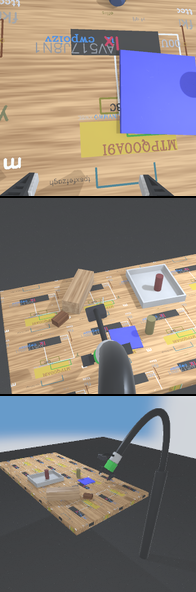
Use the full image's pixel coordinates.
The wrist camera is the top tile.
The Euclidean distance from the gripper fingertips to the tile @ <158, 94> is 113 millimetres.
